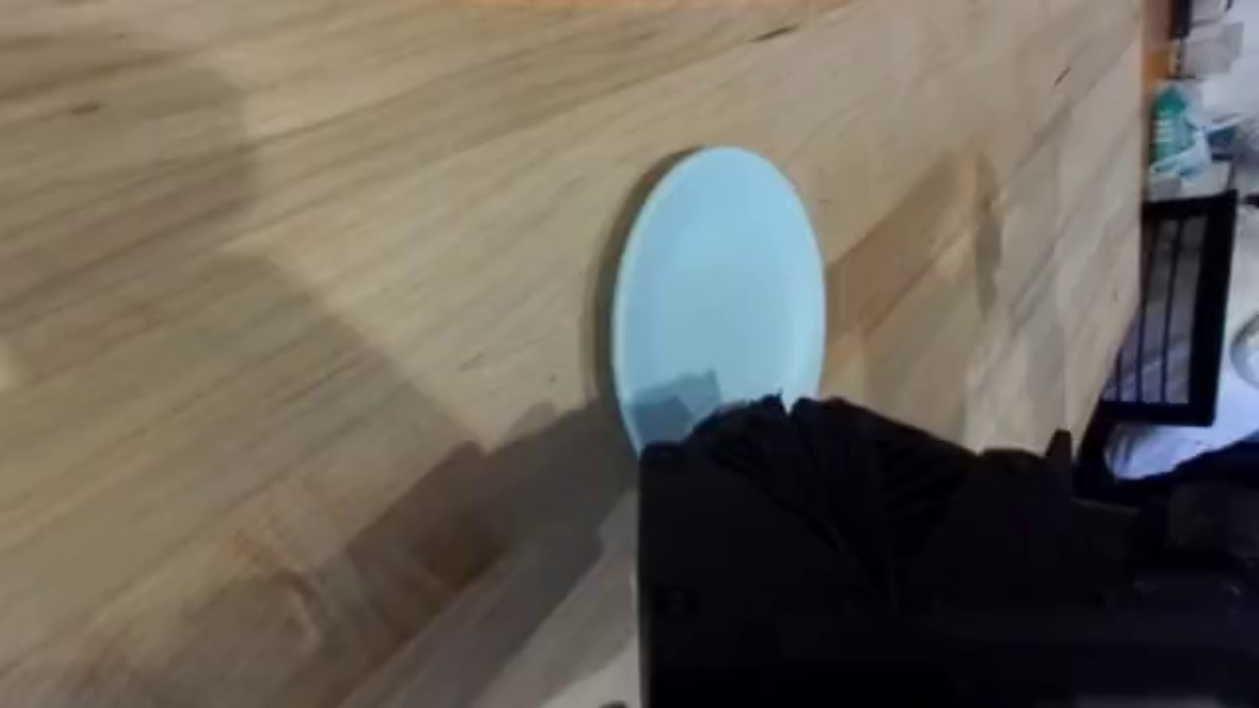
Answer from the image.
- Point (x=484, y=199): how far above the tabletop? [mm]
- 0 mm
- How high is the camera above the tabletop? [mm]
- 138 mm
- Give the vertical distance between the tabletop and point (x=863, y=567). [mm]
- 94 mm
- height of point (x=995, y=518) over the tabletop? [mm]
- 105 mm
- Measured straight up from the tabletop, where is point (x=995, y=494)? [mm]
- 103 mm
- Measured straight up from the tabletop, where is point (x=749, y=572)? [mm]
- 82 mm
